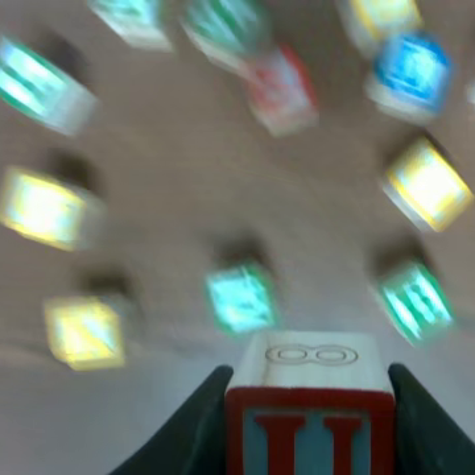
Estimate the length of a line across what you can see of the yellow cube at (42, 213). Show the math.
Real span ~ 3.4 cm
Edge pixels: (32, 239), (56, 181)
Apparent span = sqrt((56 - 32)**2 + (239 - 181)**2) = 63 px
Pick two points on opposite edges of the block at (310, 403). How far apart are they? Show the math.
Real span ~ 2.9 cm
Edge pixels: (226, 403), (393, 403)
Apparent span = 393 - 226 = 167 px
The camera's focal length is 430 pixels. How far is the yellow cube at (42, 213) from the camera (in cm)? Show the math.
Distance from the camera = focal length * real span / apparent span = 430 * 3.4 / 63 = 23.2 cm
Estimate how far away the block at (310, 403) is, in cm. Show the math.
Distance from the camera = focal length * real span / apparent span = 430 * 2.9 / 167 = 7.5 cm
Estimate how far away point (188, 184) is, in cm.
25.9
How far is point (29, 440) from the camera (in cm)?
26.3
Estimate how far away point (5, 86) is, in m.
0.225
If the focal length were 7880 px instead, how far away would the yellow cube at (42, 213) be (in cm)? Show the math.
Distance from the camera = focal length * real span / apparent span = 7880 * 3.4 / 63 = 425.3 cm
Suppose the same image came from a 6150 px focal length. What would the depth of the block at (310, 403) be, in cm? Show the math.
Distance from the camera = focal length * real span / apparent span = 6150 * 2.9 / 167 = 106.8 cm
